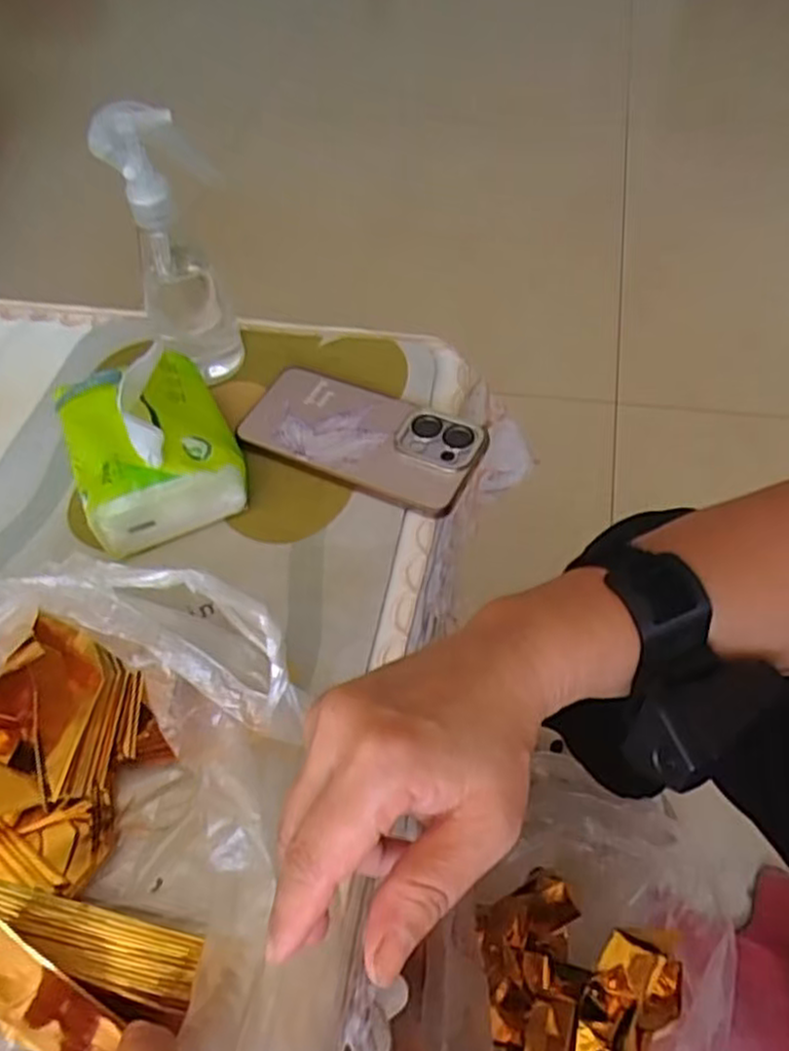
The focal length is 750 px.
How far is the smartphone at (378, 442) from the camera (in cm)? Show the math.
Edge pixels: (256, 403), (469, 480)
Physical size parallel to the image plane ≈ 15.1 cm
Apparent size = sqrt((469 - 256)^2 + (480 - 403)^2) = 226 px
Distance = focal length * physical size / apparent size = 750 * 15.1 / 226 = 50.1 cm
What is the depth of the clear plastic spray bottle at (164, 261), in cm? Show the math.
Edge pixels: (123, 100), (221, 382)
Physical size parallel to the image plane ≈ 19.6 cm
Apparent size = sqrt((221 - 123)^2 + (382 - 100)^2) = 299 px
Distance = focal length * physical size / apparent size = 750 * 19.6 / 299 = 49.2 cm
